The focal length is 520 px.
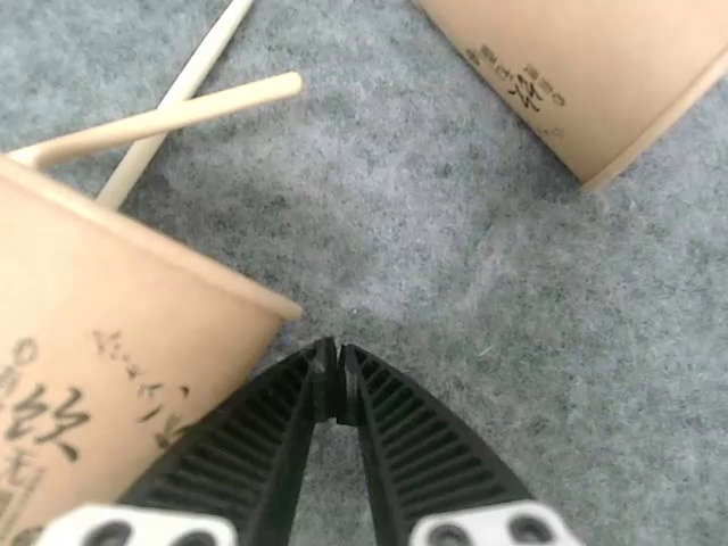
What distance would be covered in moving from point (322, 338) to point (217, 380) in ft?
0.125

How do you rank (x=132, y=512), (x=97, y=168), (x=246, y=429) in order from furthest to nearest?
(x=97, y=168), (x=246, y=429), (x=132, y=512)

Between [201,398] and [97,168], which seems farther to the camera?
[97,168]

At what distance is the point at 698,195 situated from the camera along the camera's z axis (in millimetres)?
168

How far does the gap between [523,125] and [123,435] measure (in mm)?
140

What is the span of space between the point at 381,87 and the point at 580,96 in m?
0.060

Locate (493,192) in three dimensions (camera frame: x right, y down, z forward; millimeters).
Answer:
(40, -23, 158)

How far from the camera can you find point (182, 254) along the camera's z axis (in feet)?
0.271

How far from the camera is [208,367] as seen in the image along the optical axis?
9.2cm

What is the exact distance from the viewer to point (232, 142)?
14.8 centimetres

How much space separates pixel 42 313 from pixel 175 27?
0.106m

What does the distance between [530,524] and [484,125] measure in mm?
121

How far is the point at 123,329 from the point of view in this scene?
0.081m

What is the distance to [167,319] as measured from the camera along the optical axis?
84mm

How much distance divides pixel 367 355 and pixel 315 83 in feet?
0.277

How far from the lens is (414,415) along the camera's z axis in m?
0.097

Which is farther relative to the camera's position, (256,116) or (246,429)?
(256,116)

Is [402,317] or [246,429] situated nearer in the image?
[246,429]

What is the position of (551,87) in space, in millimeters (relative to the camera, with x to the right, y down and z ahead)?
(46, -44, 126)

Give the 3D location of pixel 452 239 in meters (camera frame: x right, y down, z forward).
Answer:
(0.027, -0.008, 0.153)

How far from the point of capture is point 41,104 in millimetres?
141

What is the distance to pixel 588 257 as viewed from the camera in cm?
15.9

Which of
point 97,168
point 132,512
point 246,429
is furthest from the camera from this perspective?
point 97,168
